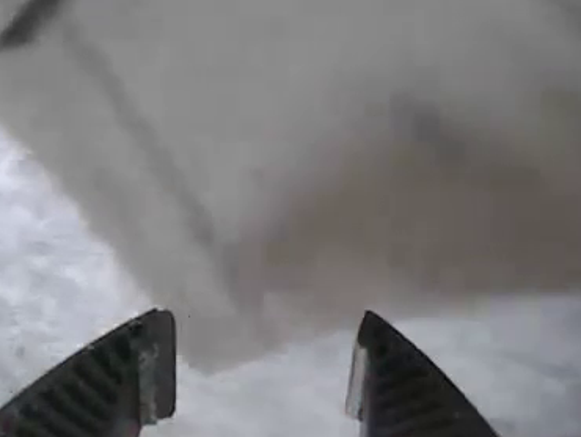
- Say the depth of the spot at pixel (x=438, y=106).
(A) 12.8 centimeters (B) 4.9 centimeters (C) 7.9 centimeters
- A
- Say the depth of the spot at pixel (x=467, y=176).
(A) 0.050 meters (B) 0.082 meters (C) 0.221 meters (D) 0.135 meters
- D
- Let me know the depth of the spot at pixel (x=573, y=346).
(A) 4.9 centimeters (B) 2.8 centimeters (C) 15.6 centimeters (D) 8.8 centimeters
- C
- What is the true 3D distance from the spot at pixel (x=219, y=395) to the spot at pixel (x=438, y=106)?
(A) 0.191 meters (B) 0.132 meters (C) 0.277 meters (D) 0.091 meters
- D
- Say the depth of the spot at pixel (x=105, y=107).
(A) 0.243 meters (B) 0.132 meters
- B
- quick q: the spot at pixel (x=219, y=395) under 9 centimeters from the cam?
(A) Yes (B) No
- B
